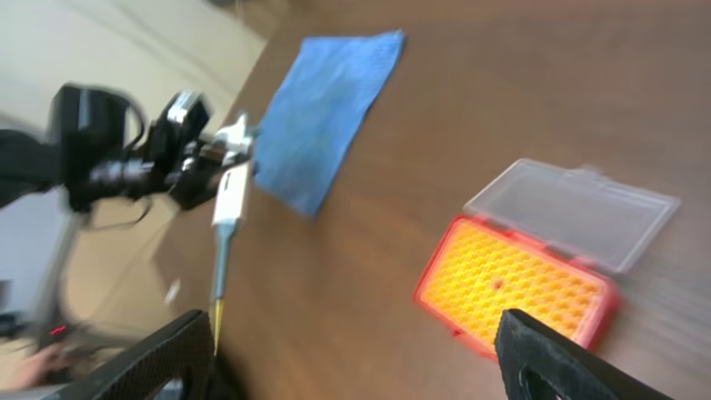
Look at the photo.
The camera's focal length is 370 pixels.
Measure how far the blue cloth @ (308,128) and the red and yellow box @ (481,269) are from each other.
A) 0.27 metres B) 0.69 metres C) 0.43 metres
C) 0.43 metres
